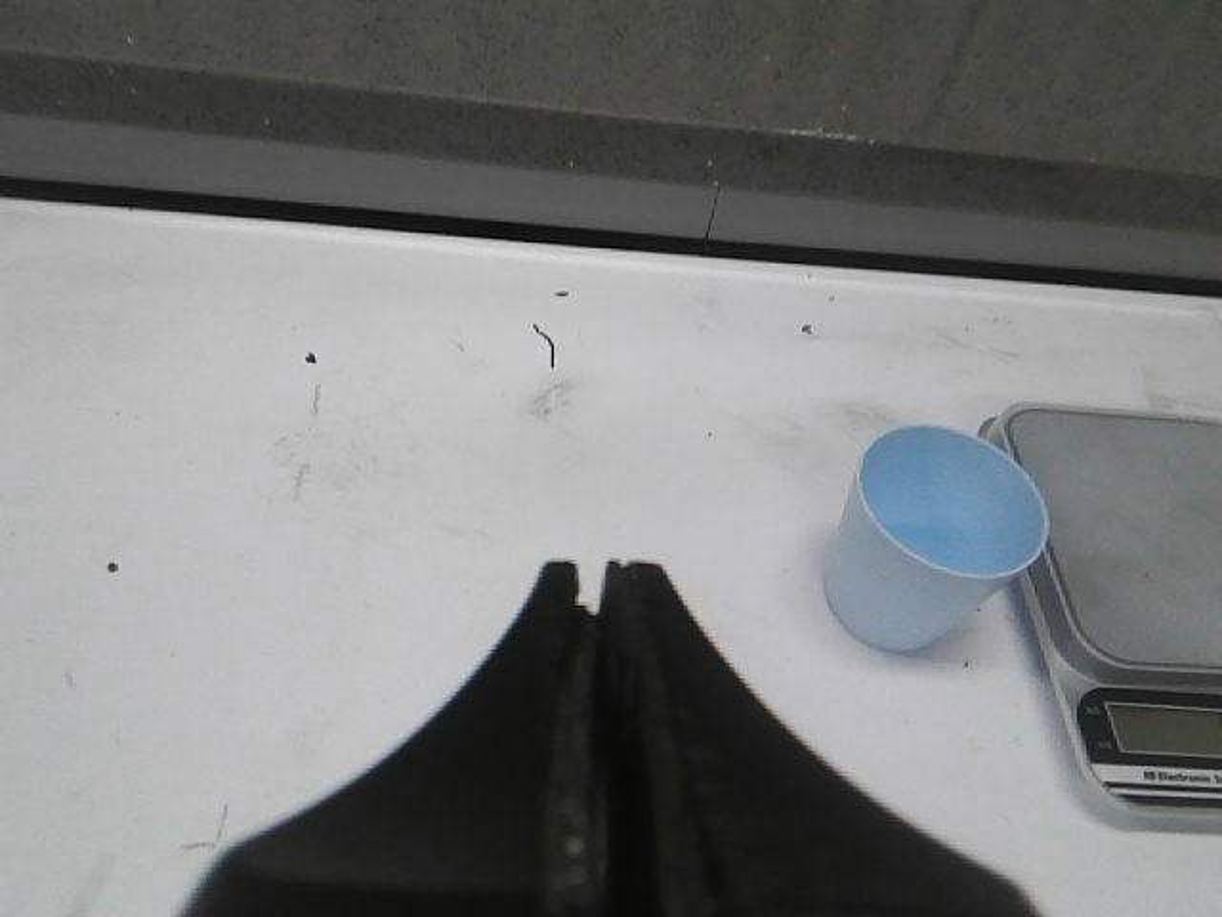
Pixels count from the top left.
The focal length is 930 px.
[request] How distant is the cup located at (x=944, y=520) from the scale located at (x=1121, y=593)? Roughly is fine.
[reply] 3 inches
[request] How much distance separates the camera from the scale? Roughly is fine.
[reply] 16 inches
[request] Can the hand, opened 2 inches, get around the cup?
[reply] No
